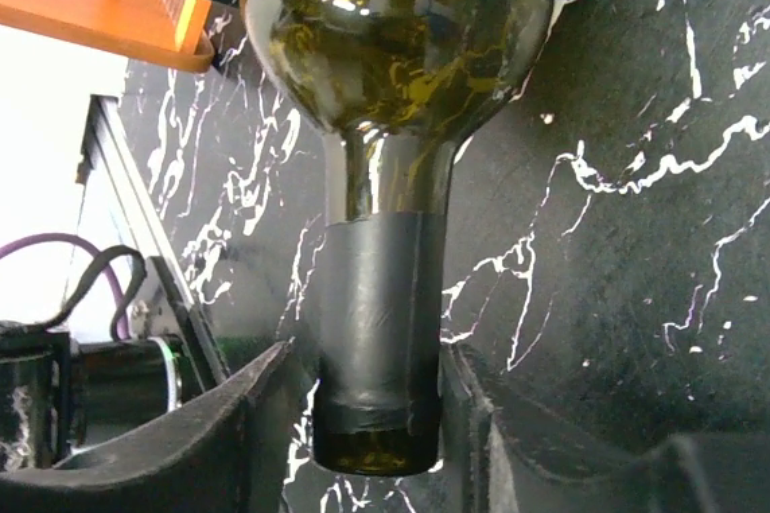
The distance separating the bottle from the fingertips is 3 inches.
